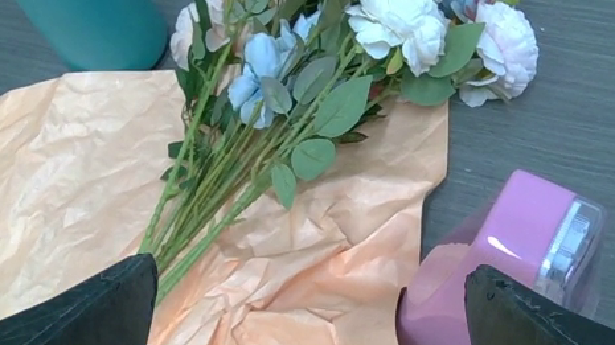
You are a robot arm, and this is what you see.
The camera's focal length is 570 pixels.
If the pale rose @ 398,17 stays put, which way does the pink box @ 531,235 go to reach it, right or left? left
compared to the pink box @ 531,235, is the pale rose closer to or farther from the camera? farther
In screen terms, is the pale rose up or down from the pink box @ 531,235? up
